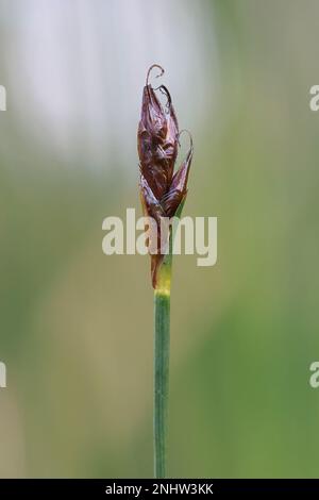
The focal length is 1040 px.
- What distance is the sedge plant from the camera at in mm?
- 70 millimeters
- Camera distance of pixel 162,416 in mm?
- 71 millimeters
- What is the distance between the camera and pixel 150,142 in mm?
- 73 millimeters
